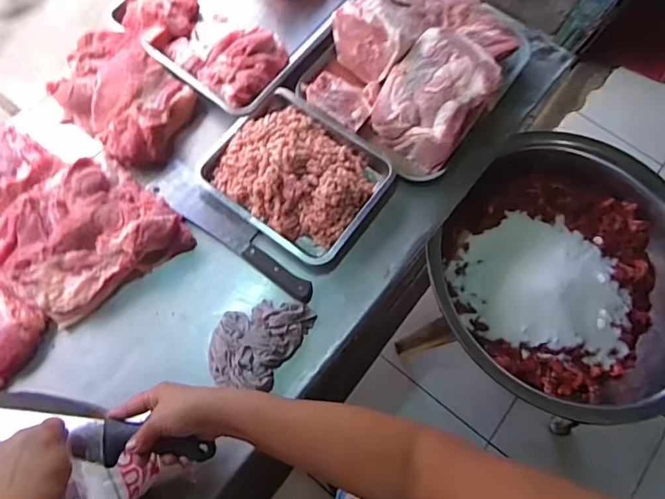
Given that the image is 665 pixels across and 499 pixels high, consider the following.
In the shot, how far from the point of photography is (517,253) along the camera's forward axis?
102.8 cm

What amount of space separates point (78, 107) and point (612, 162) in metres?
1.12

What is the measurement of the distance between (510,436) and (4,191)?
1381 mm

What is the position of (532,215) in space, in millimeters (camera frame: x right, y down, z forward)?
(442, -75, 1069)

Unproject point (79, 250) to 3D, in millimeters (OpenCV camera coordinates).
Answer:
(-420, 2, 759)

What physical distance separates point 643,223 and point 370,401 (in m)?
0.84

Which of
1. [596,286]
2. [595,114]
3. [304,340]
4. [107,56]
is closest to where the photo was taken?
[304,340]

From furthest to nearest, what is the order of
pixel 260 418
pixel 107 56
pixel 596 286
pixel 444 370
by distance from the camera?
pixel 444 370
pixel 596 286
pixel 107 56
pixel 260 418

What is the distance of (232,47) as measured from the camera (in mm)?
911

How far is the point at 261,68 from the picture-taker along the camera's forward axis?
3.009ft

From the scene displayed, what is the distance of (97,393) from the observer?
2.459ft

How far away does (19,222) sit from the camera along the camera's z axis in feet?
2.47

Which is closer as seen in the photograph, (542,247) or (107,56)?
(107,56)

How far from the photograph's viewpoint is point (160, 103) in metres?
0.86

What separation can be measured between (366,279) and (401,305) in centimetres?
63.5

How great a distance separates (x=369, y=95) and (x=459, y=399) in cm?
92.1

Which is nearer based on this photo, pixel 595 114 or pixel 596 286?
pixel 596 286

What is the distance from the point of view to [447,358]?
1408mm

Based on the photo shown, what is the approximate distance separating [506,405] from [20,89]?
6.637 ft

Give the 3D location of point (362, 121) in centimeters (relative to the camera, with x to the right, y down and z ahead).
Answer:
(5.7, -24.6, 91.2)

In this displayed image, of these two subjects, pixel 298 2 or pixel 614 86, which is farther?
pixel 614 86

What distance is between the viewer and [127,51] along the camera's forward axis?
0.87m

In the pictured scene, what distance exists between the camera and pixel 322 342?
2.636 ft
